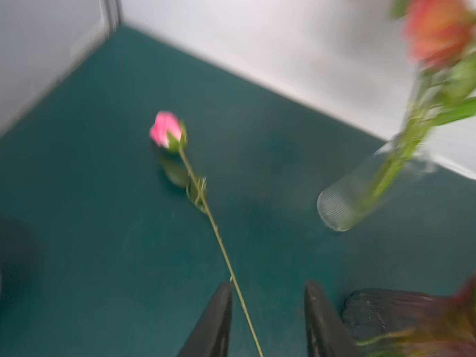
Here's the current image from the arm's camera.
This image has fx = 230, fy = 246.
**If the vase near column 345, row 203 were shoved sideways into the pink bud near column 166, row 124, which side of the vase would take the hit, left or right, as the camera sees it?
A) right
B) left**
B)

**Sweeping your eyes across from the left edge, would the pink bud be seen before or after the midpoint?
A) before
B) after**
A)

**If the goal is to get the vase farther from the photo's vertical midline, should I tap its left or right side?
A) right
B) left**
B)

